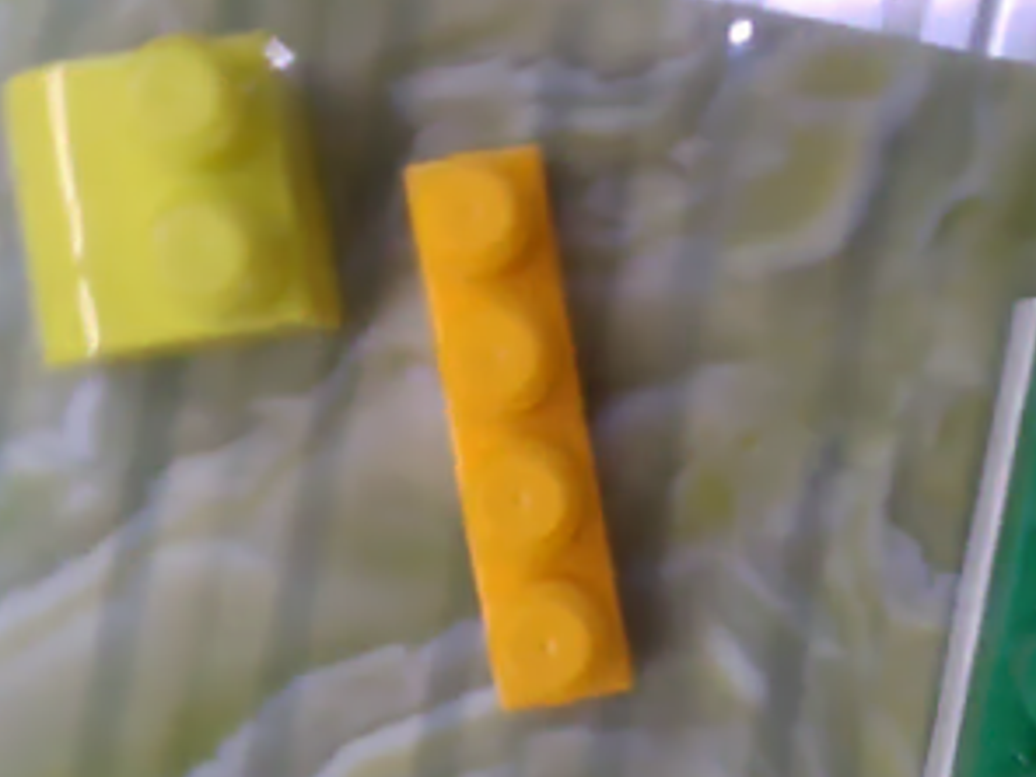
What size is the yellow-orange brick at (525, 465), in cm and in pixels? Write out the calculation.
Physical size ≈ 12.3 cm
Opposite edges: (470, 154), (567, 701)
Size in the image = √((567 − 470)² + (701 − 154)²) = 556 px
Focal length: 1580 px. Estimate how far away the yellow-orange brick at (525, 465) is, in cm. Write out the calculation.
Distance from the camera = focal length × physical size ÷ size in the image = 1580 × 12.3 ÷ 556 = 35.0 cm
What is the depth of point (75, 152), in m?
0.345
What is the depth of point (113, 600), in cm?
38.1
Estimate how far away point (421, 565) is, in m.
0.381
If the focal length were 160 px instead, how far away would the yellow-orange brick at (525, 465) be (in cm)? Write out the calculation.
Distance from the camera = focal length × physical size ÷ size in the image = 160 × 12.3 ÷ 556 = 3.5 cm
